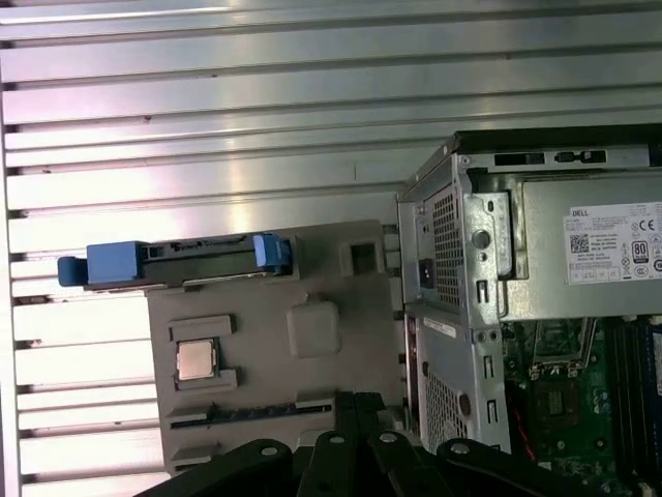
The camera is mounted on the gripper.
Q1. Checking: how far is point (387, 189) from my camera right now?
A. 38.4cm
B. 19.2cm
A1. A

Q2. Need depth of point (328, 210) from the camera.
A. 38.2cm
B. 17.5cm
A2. A

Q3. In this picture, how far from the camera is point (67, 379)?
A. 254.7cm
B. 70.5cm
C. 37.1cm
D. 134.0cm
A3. C

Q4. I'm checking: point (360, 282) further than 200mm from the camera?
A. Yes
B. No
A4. A

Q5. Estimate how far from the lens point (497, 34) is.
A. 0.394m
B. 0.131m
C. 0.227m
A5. A

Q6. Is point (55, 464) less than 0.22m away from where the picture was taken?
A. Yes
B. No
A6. B

